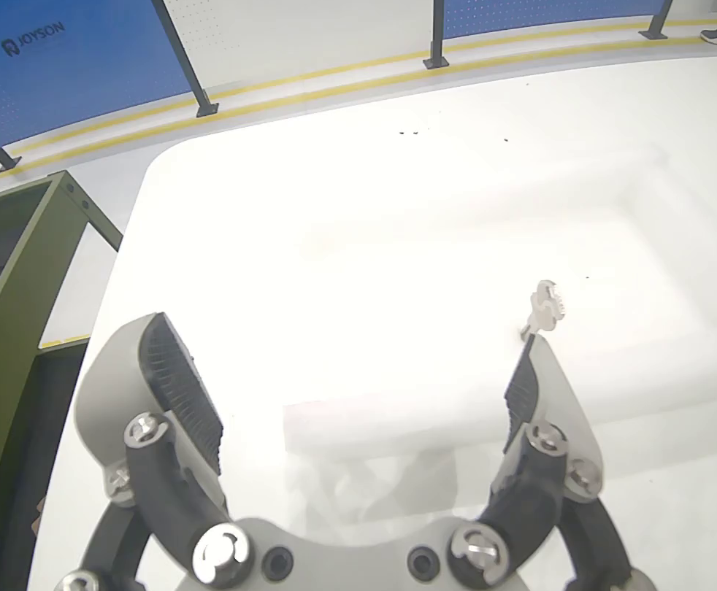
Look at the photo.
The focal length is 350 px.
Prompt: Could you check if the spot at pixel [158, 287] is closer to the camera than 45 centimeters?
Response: Yes

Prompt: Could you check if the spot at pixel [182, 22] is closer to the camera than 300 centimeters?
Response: Yes

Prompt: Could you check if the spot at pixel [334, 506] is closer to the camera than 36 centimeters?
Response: Yes

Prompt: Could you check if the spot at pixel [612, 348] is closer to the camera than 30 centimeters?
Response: Yes

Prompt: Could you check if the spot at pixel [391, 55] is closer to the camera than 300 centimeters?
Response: Yes

